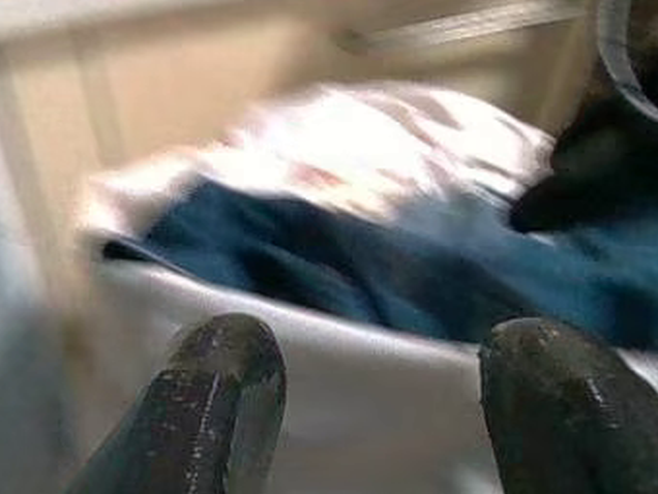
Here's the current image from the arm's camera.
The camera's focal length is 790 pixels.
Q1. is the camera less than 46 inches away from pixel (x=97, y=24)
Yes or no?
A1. yes

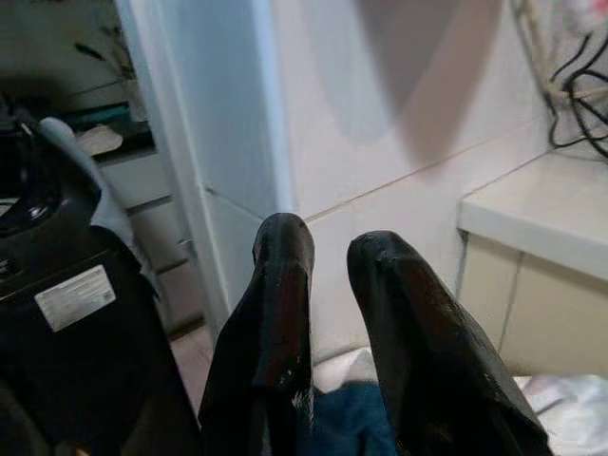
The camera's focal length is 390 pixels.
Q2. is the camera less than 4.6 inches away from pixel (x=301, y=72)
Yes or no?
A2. no

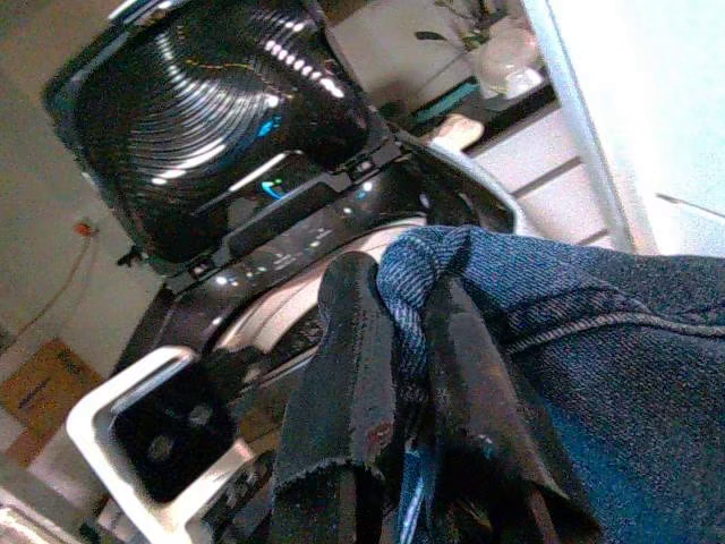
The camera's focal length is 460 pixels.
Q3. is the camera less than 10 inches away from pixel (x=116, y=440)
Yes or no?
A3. yes

